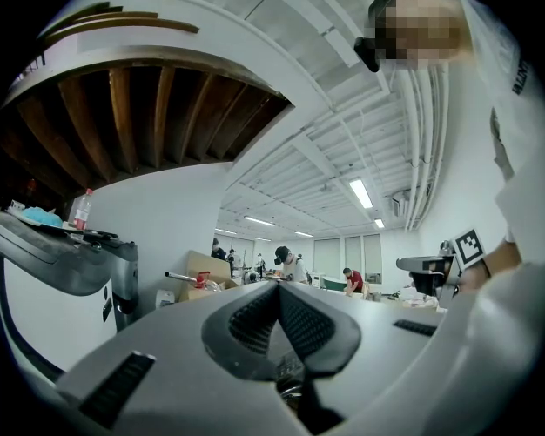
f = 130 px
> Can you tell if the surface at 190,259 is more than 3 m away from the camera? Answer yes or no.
No
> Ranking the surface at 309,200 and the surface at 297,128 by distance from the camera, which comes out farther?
The surface at 309,200
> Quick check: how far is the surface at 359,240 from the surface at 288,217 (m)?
3.12 m
